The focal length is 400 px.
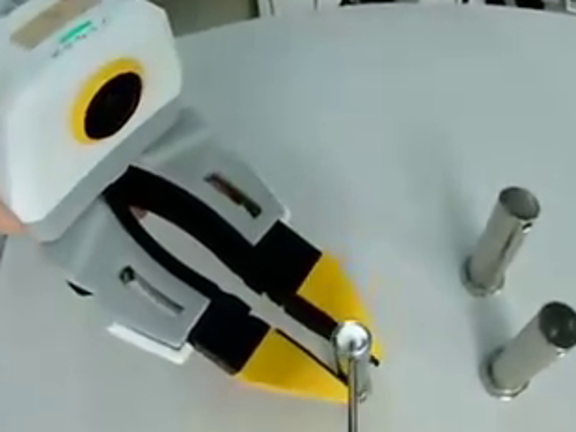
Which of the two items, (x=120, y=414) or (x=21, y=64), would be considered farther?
(x=120, y=414)

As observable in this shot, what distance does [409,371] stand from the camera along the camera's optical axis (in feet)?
0.563

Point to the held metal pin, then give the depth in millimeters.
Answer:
(351, 343), 121 millimeters

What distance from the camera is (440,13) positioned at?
0.424 meters

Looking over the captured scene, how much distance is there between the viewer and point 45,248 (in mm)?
122

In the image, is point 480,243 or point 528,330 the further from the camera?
point 480,243

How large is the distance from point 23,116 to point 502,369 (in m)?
0.198

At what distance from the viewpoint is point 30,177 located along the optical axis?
92 millimetres

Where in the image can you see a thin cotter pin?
(351, 412)

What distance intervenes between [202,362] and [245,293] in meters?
0.044

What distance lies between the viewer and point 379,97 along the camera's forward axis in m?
0.311

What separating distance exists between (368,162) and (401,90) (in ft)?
0.323

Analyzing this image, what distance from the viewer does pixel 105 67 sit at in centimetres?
9.1

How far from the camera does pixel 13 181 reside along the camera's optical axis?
0.294 ft

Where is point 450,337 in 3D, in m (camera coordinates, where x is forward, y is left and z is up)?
(0.179, -0.081, -0.060)

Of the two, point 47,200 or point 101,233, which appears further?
point 101,233

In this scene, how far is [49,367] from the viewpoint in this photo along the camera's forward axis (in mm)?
197

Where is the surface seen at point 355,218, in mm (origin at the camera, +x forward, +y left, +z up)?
(234, -40, -1)
